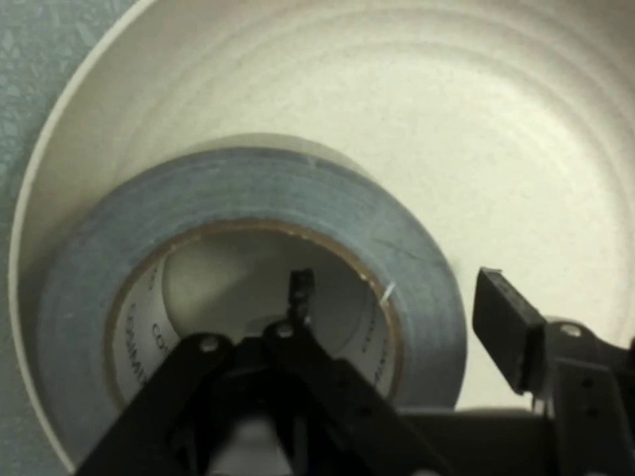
sensor-to-tape at (254, 186) distance	0.14m
the point at (45, 203) observed depth	0.17m
the point at (195, 111) depth value	0.17m
the point at (592, 426) distance from lens	0.08m
